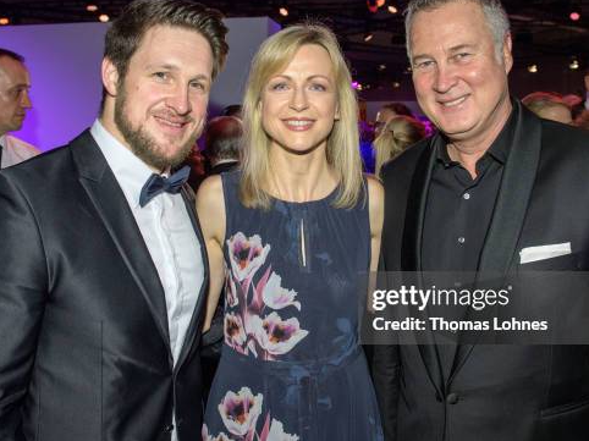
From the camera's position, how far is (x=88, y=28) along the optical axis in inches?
219

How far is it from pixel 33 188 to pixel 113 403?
1.78 ft

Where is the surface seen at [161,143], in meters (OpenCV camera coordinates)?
(-0.37, -0.22, 1.70)

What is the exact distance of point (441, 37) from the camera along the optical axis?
192 centimetres

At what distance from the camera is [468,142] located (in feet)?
6.33

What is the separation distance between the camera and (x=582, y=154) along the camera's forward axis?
1.75 meters

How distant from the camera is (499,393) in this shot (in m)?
1.73

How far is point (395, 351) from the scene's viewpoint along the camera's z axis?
208 centimetres

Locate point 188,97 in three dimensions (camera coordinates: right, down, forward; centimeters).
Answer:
(-31, -36, 177)

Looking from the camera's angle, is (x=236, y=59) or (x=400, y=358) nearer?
(x=400, y=358)

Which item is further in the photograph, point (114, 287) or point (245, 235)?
point (245, 235)

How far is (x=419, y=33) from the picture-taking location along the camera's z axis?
198cm

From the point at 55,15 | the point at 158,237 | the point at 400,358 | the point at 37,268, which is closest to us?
the point at 37,268

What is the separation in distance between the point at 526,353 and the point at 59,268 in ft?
4.15

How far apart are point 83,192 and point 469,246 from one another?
43.5 inches

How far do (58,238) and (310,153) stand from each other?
3.97 feet

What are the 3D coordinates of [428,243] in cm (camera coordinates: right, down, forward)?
(42, 7, 191)

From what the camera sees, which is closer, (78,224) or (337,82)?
(78,224)

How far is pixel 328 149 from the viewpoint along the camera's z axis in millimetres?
2526

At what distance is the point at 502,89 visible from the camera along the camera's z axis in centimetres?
192

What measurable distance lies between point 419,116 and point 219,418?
57.7 feet

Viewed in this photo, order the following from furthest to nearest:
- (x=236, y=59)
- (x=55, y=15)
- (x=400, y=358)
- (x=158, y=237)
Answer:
1. (x=55, y=15)
2. (x=236, y=59)
3. (x=400, y=358)
4. (x=158, y=237)

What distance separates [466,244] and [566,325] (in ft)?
1.16
